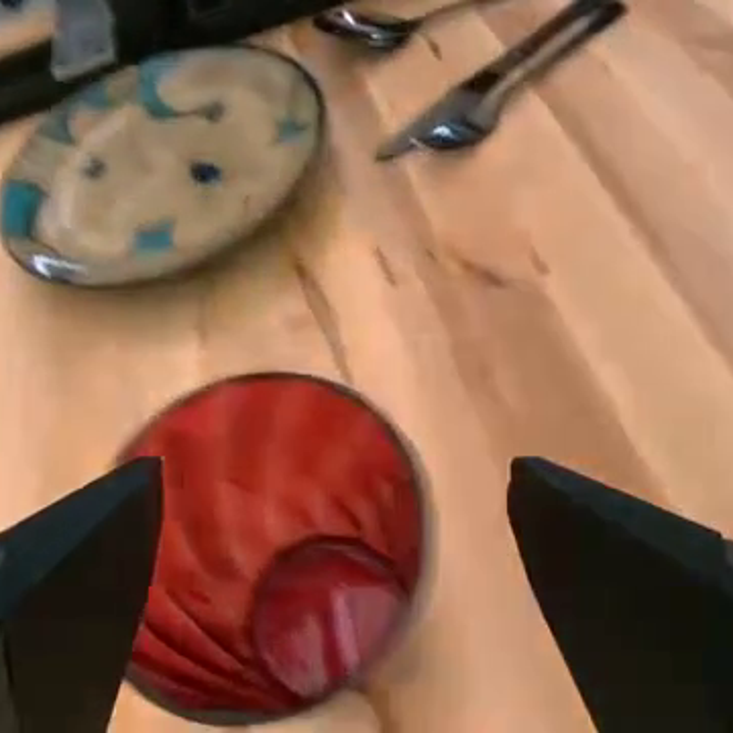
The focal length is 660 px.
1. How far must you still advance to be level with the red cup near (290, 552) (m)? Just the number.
0.039
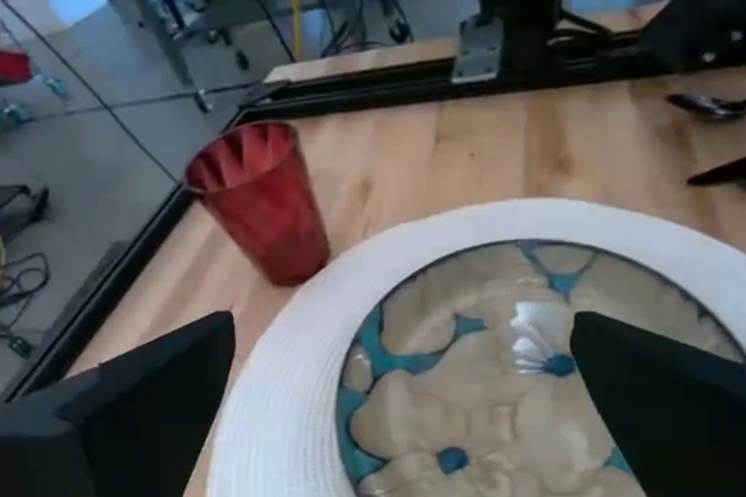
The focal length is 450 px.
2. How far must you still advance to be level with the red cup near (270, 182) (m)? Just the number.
0.222
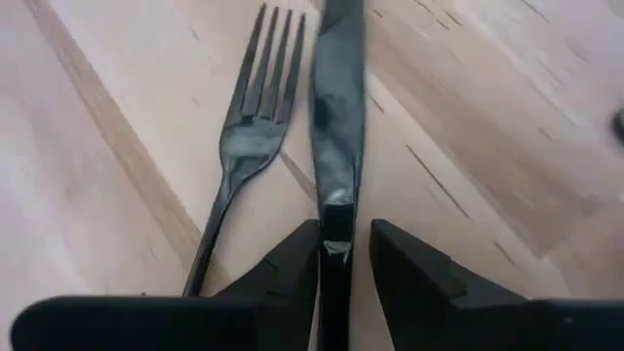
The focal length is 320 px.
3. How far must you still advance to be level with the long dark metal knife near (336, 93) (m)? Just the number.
0.021
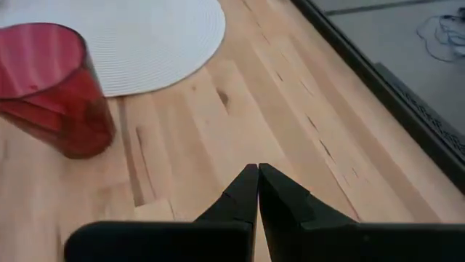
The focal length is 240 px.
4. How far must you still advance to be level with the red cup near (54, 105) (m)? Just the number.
0.081
